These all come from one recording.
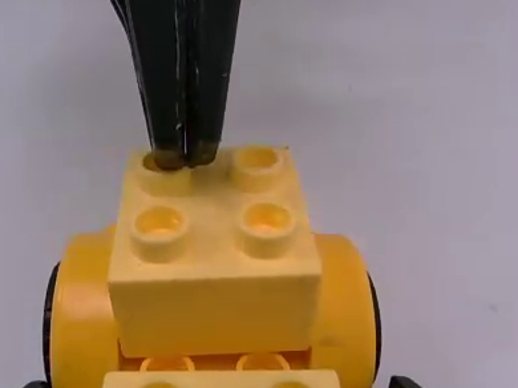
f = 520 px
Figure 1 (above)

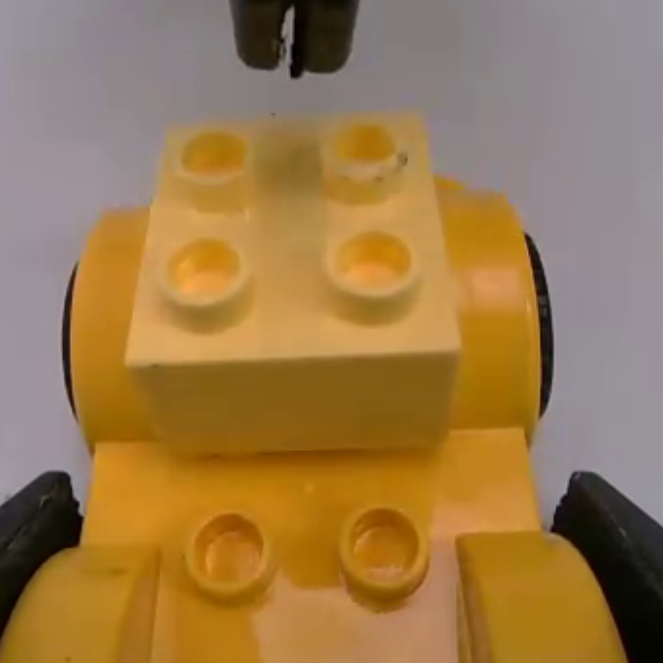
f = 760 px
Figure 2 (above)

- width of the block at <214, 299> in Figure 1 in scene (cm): 3.2
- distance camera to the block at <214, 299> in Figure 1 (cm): 7.9
